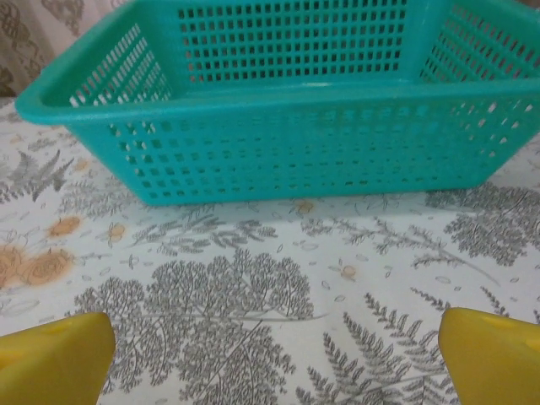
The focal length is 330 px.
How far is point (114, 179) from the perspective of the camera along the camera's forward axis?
298 millimetres

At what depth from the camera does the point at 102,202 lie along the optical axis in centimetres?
27.7

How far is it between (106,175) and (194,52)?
0.576 ft

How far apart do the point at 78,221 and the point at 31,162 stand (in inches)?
4.59

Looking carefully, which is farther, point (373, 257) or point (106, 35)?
point (106, 35)

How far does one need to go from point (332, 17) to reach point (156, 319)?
0.344 m

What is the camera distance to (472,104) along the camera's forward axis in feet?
0.595

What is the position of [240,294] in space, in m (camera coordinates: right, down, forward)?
(-0.020, 0.058, 0.209)

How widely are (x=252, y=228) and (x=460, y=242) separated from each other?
0.148m

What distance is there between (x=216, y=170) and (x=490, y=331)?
184 millimetres

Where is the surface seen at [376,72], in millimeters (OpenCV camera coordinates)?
(125, -155, 392)

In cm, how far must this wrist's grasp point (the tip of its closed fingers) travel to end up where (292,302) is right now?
11.3

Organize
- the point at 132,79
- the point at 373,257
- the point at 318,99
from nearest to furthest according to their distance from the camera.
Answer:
the point at 318,99 → the point at 373,257 → the point at 132,79

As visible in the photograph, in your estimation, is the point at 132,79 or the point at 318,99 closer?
the point at 318,99

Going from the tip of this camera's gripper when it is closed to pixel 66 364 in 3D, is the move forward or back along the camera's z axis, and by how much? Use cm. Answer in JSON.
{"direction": "back", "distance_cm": 1.9}

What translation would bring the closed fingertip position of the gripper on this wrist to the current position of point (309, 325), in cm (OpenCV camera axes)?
(2.0, 3.6, 9.9)

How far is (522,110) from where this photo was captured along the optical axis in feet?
0.612

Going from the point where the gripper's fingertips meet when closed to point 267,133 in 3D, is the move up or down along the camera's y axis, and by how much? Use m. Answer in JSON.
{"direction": "up", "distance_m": 0.076}

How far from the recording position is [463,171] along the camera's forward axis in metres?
0.236

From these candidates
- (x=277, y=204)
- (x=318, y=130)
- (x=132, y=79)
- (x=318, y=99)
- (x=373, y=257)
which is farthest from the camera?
(x=132, y=79)

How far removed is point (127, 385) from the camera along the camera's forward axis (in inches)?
6.80

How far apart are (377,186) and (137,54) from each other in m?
0.258

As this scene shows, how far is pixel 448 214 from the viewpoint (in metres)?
0.248

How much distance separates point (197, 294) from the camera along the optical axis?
210mm

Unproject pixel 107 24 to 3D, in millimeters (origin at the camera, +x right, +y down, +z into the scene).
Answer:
(-143, -154, 283)

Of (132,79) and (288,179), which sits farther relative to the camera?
(132,79)

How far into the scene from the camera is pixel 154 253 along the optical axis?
235 mm
